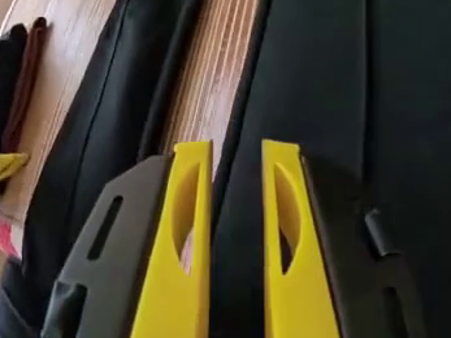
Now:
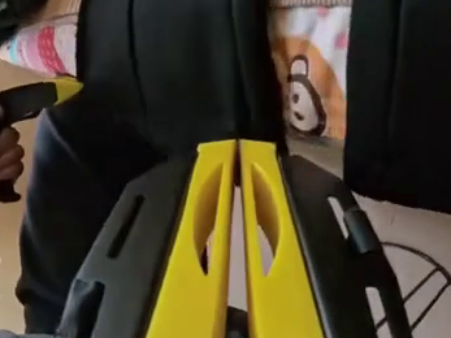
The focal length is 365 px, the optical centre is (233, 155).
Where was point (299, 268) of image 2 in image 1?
moved
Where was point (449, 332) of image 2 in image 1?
out of view
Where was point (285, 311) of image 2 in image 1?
moved
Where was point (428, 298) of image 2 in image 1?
out of view
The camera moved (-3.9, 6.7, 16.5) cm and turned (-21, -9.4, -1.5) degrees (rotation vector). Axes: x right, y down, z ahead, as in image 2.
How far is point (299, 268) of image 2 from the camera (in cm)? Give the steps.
In image 1: it moved, so can't triangulate
Depth ≈ 7.7 cm
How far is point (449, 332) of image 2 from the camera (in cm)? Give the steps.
In image 1: out of view, so can't triangulate
Depth ≈ 60.8 cm
